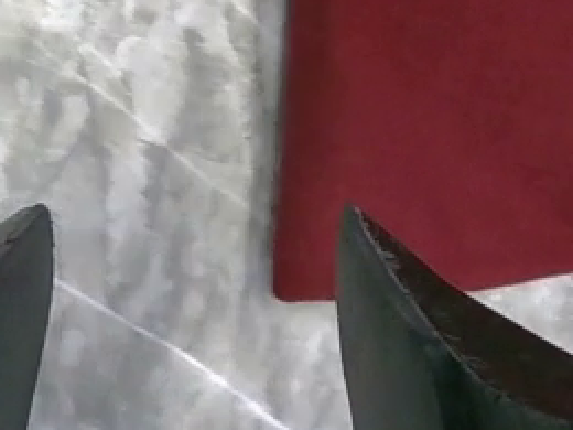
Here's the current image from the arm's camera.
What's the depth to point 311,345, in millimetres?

231

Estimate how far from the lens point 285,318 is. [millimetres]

225

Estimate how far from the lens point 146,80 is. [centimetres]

19.2

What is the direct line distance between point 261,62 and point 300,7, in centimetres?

1.6

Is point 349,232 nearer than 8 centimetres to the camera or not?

No.

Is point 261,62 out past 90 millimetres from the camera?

Yes.

